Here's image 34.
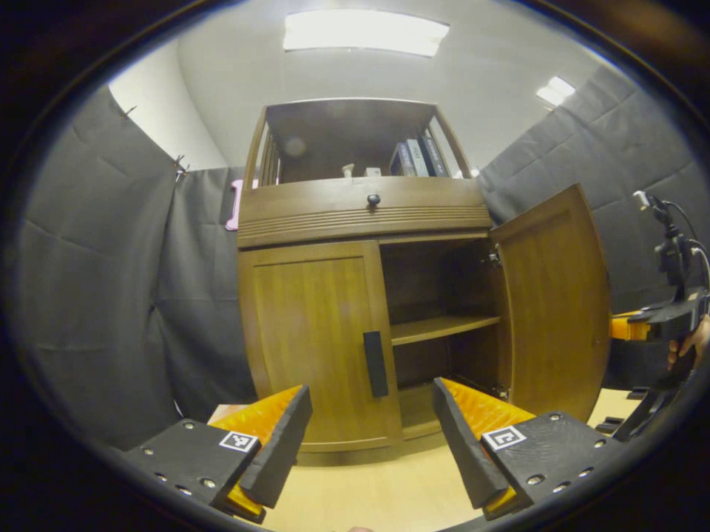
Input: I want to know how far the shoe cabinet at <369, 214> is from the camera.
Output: 42.9 cm.
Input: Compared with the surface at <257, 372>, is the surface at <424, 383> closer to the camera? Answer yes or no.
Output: No.
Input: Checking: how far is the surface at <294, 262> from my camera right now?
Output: 39.5 cm.
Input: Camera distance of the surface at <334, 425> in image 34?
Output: 34.8 cm.
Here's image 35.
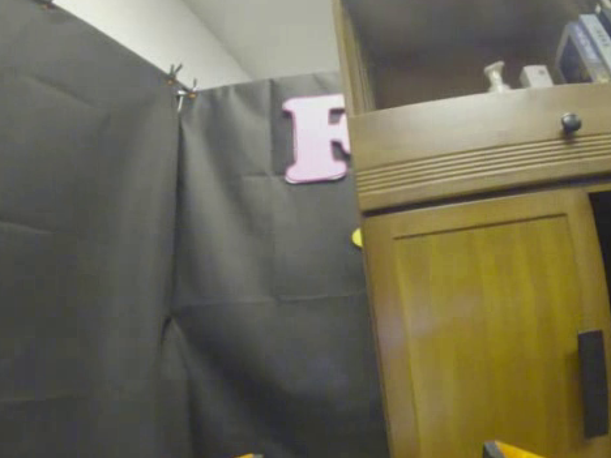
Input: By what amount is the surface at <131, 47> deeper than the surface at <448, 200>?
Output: 83.9 cm.
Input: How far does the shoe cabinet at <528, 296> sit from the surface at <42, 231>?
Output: 90.0 cm.
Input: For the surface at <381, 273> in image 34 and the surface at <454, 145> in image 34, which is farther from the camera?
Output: The surface at <454, 145> in image 34.
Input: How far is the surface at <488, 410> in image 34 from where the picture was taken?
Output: 8.4 cm.
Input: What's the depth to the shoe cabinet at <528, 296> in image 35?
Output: 36.6 cm.
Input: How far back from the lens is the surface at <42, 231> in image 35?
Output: 78.1 cm.
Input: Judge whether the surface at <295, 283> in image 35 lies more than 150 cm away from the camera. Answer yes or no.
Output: No.
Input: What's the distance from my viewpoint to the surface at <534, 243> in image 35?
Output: 37.3 cm.
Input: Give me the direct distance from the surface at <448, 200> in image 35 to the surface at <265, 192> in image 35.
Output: 73.7 cm.
